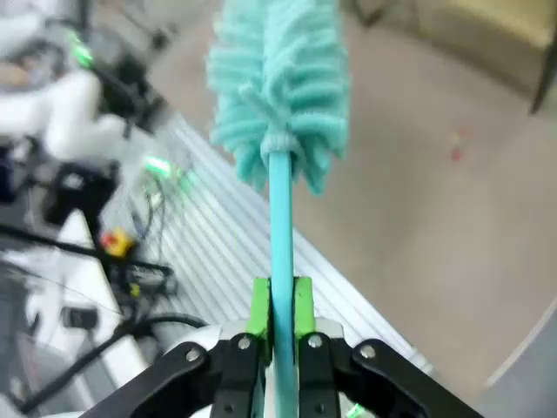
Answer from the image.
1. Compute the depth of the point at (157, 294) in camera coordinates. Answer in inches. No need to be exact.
31 in
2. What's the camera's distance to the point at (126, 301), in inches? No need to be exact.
32 in
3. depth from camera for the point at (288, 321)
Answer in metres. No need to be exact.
0.13 m
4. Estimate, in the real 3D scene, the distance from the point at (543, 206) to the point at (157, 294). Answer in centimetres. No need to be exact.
88 cm
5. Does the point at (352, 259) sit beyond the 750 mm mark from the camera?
no
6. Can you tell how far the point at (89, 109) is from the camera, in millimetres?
676 mm
